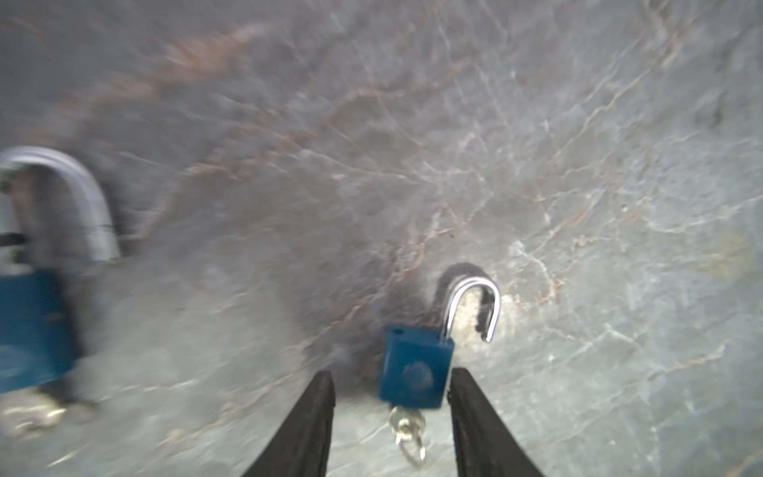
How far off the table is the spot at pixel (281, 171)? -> 0.0 inches
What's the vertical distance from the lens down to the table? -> 3.8 inches
